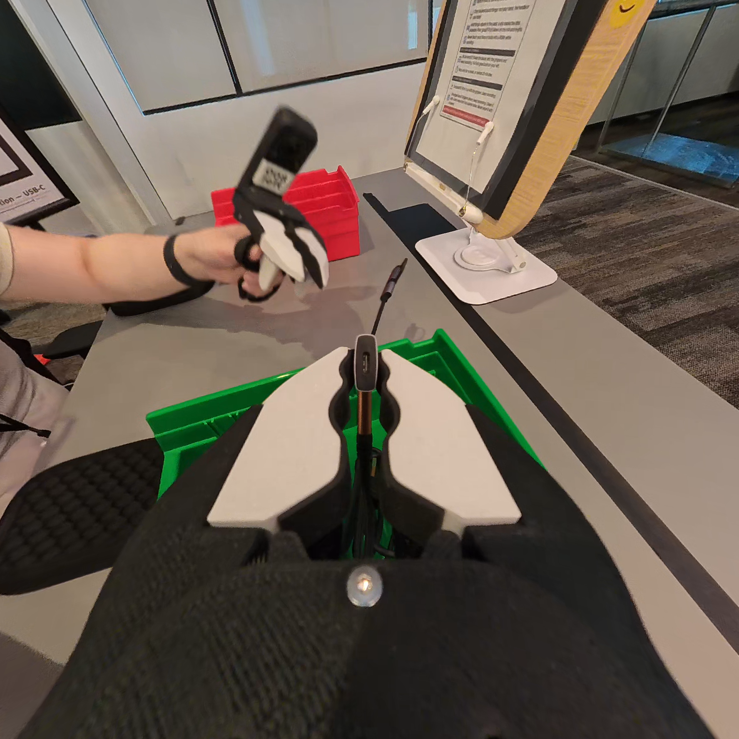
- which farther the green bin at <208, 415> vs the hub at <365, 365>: The green bin
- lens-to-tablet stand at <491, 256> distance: 532 mm
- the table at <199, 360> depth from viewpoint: 463 mm
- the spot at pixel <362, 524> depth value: 153 mm
